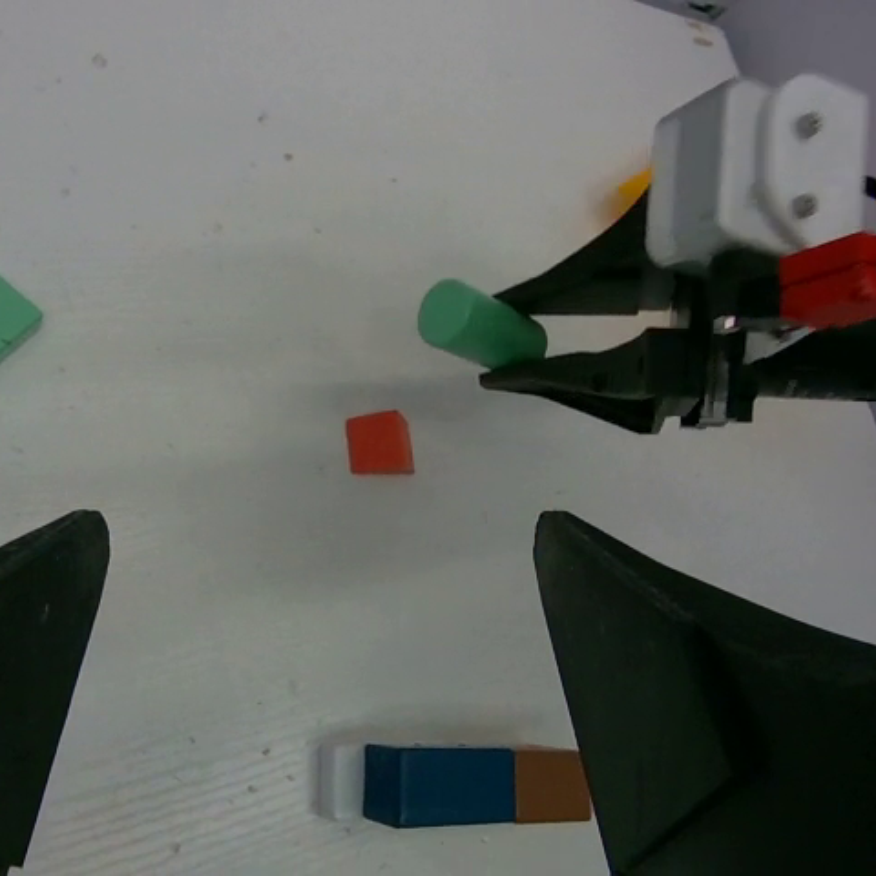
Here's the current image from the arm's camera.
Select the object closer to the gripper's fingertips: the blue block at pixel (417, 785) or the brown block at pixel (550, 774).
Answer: The blue block.
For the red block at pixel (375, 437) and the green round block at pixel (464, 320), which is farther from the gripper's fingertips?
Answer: The red block.
